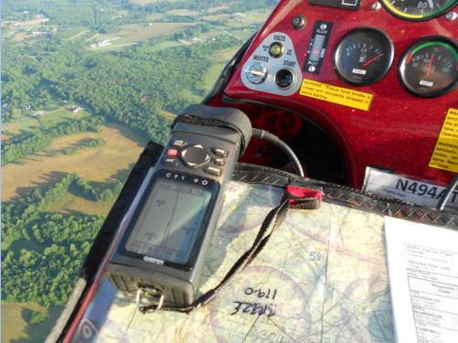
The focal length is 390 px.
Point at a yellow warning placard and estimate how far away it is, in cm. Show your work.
Pixel: (335, 94)
Edge pixels: (301, 86), (369, 102)
Apparent size = sqrt((369 - 301)^2 + (102 - 86)^2) = 70 px
Real size: about 7.3 cm
Distance = focal length * real size / apparent size = 390 * 7.3 / 70 = 40.7 cm
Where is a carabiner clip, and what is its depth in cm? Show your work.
Pixel: (149, 299)
Edge pixels: (136, 295), (163, 304)
Apparent size = sqrt((163 - 136)^2 + (304 - 295)^2) = 28 px
Real size: about 1.8 cm
Distance = focal length * real size / apparent size = 390 * 1.8 / 28 = 25.1 cm
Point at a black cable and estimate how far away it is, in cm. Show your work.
Pixel: (280, 145)
Edge pixels: (253, 127), (303, 175)
Apparent size = sqrt((303 - 253)^2 + (175 - 127)^2) = 69 px
Real size: about 6.6 cm
Distance = focal length * real size / apparent size = 390 * 6.6 / 69 = 37.3 cm
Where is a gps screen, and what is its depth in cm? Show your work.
Pixel: (169, 221)
Edge pixels: (147, 255), (193, 185)
Apparent size = sqrt((193 - 147)^2 + (255 - 185)^2) = 84 px
Real size: about 5.8 cm
Distance = focal length * real size / apparent size = 390 * 5.8 / 84 = 26.9 cm
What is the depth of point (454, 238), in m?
0.30
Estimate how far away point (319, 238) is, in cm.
29.1
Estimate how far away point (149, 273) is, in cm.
24.2
